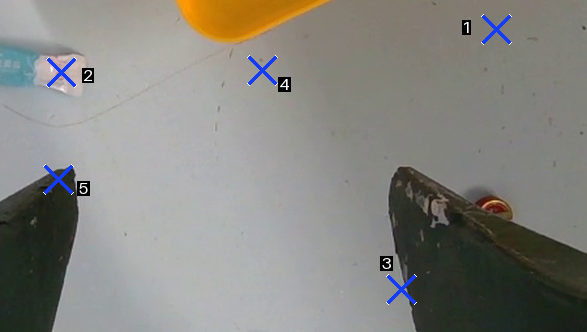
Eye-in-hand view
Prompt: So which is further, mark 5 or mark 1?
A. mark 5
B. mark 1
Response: B

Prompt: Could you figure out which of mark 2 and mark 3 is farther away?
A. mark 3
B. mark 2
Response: A

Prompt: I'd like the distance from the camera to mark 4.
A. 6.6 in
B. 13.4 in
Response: B

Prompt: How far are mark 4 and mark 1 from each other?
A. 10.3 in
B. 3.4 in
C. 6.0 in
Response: C

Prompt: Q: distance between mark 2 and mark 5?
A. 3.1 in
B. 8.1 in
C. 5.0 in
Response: B

